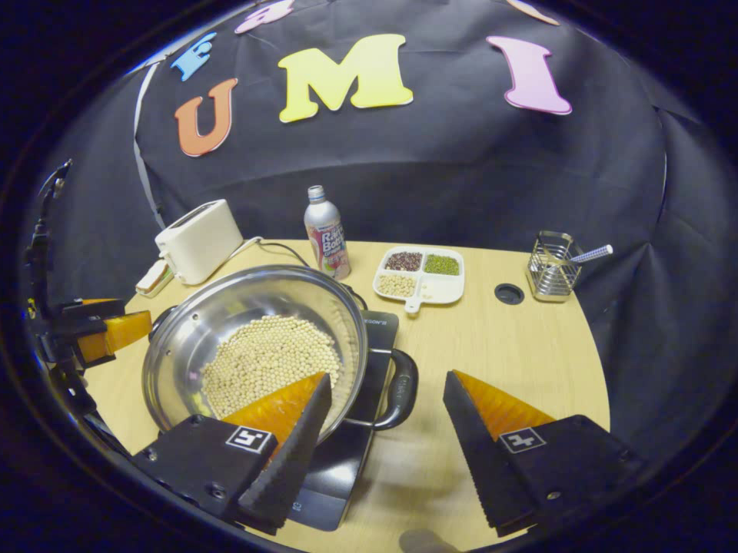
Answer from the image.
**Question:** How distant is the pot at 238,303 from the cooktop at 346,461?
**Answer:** 253mm

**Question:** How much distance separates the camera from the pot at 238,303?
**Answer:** 301mm

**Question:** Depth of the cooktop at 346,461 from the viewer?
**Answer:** 171mm

